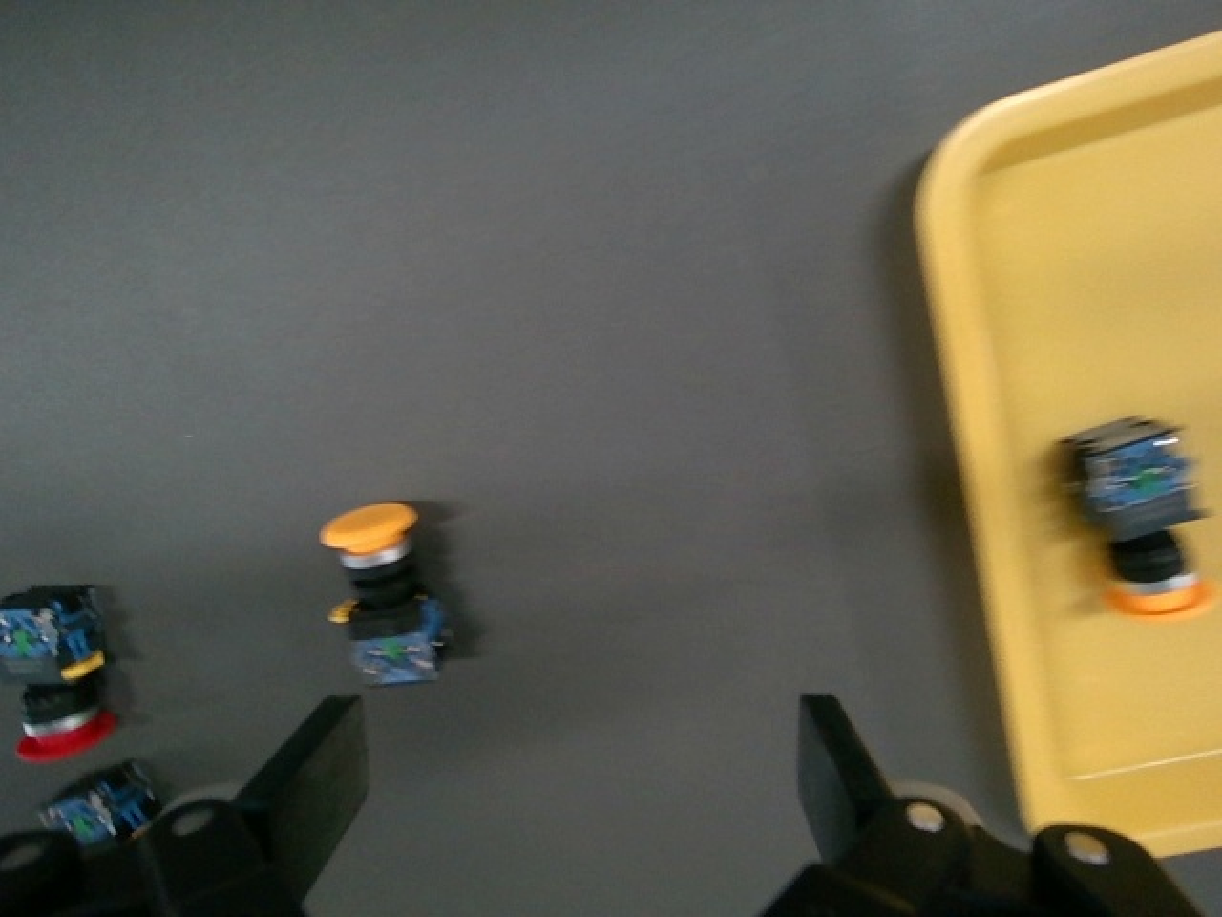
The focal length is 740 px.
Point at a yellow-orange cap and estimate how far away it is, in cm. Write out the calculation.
Position in the image: (367, 530)
Edge pixels: (324, 545), (417, 514)
Span in the image = √((417 − 324)² + (545 − 514)²) = 98 px
Actual span ≈ 4.0 cm
Distance from the camera = focal length × actual span ÷ span in the image = 740 × 4.0 ÷ 98 = 30.2 cm
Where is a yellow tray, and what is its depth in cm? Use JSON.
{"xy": [1072, 201], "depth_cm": 28.6}
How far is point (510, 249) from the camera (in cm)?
30.9
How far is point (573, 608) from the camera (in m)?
0.35
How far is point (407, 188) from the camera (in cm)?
30.5
